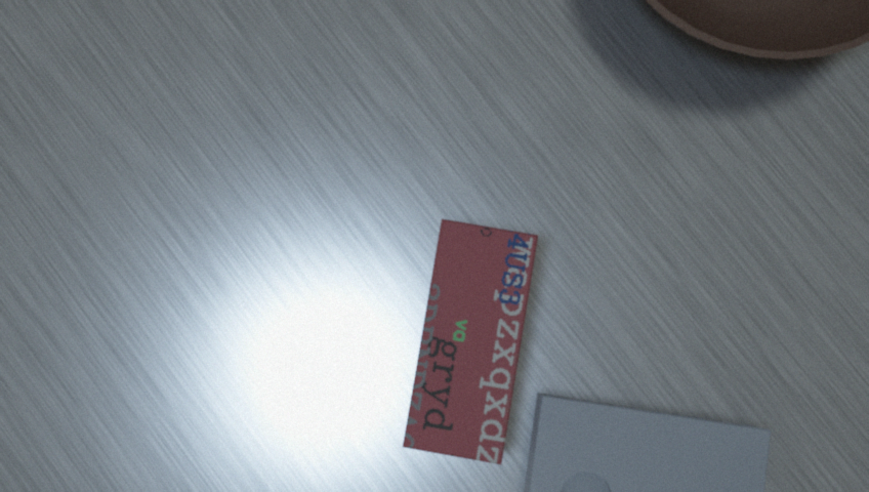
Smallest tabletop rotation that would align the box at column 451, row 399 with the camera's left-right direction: 80°
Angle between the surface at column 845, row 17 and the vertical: 38°
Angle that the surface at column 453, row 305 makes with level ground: 0°
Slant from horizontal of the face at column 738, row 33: 47°
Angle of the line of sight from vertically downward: 6°
